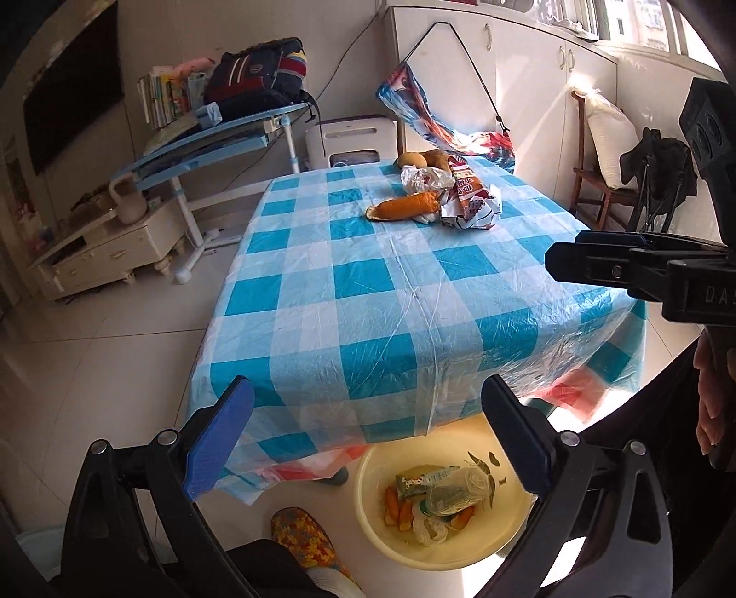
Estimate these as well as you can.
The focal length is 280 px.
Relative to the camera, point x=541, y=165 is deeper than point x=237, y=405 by 94 cm.
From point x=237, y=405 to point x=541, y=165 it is 145 cm.
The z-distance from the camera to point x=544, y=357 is 22 cm.
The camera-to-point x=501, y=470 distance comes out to 33 cm.
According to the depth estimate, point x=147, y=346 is 81 cm from the camera.
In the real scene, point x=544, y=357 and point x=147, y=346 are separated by 114 cm, point to point.
